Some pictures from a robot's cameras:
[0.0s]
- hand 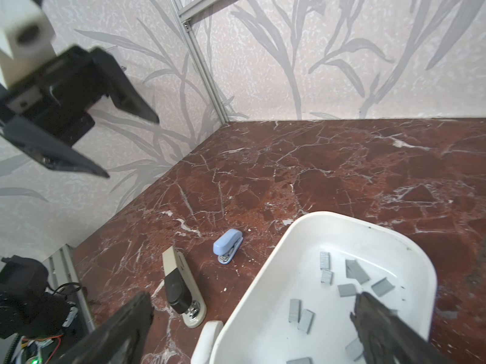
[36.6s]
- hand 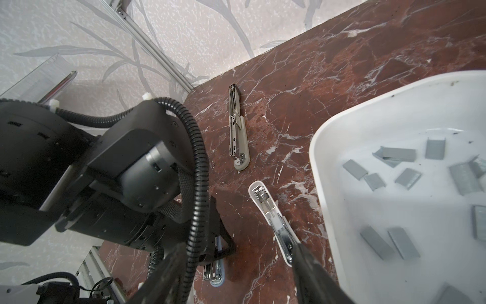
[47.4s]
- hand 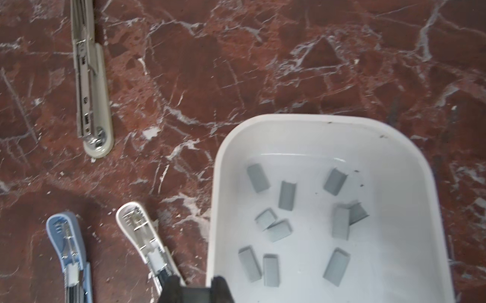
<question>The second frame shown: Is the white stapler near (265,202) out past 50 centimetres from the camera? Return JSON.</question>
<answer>{"result": false}</answer>
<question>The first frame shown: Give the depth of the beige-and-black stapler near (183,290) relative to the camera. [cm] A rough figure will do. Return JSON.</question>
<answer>{"result_cm": 30}</answer>
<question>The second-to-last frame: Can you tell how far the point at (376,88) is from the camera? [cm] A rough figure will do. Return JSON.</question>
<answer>{"result_cm": 27}</answer>
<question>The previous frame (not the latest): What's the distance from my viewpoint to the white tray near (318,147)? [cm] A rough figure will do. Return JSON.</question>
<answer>{"result_cm": 21}</answer>
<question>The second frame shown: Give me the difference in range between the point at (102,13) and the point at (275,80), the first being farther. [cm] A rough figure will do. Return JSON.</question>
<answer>{"result_cm": 20}</answer>
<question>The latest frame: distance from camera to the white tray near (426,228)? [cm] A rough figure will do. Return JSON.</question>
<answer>{"result_cm": 23}</answer>
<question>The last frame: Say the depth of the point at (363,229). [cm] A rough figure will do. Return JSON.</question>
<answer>{"result_cm": 27}</answer>
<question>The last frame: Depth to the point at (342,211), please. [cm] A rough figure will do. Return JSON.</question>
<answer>{"result_cm": 27}</answer>
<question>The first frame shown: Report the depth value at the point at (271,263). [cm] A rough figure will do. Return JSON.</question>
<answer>{"result_cm": 27}</answer>
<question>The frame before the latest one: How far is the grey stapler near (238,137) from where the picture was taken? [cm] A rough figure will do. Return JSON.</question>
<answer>{"result_cm": 39}</answer>
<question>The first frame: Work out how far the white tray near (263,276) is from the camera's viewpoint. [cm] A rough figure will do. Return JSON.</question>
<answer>{"result_cm": 27}</answer>
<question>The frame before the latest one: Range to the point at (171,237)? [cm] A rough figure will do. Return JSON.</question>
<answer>{"result_cm": 18}</answer>
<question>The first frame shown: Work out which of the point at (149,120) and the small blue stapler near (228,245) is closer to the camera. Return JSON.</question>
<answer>{"result": "point at (149,120)"}</answer>
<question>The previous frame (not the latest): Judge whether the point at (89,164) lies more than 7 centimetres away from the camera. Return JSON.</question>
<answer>{"result": true}</answer>
